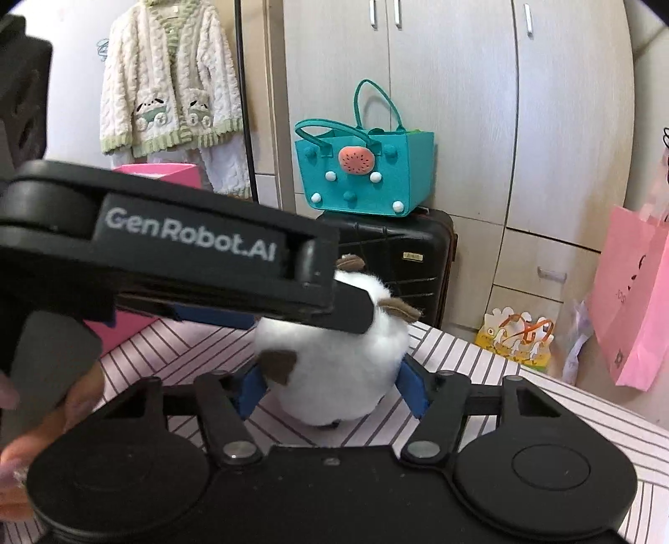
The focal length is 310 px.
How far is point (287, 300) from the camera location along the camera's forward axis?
0.203ft

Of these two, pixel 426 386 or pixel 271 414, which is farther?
pixel 271 414

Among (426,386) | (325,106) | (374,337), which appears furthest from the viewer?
(325,106)

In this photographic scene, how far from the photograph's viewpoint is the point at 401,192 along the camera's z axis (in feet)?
2.248

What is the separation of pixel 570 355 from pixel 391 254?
1.898 ft

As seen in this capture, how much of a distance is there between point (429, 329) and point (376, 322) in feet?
0.333

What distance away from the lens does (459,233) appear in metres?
0.850

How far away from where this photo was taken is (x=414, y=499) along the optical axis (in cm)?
4.3

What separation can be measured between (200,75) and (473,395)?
1.286 m

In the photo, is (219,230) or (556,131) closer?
(219,230)

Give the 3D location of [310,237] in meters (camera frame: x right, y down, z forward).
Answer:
(-0.004, -0.011, 0.063)

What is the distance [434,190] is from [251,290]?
877 millimetres

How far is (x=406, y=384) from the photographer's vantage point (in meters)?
0.122

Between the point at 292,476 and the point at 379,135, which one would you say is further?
the point at 379,135

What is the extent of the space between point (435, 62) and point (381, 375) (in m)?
0.847

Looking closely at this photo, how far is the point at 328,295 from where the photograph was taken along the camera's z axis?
0.065 metres

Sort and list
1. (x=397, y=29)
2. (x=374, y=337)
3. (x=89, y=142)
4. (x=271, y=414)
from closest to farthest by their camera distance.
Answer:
(x=374, y=337)
(x=271, y=414)
(x=397, y=29)
(x=89, y=142)

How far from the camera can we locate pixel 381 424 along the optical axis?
0.156 meters

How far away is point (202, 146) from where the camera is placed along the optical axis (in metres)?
1.021

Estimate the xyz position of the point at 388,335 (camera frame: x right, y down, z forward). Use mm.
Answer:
(25, 20, 133)

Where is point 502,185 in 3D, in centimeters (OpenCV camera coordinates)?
(46.3, -28.1, 71.5)

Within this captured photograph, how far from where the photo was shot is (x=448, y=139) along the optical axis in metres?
0.729

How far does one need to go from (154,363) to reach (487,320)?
93.7 cm
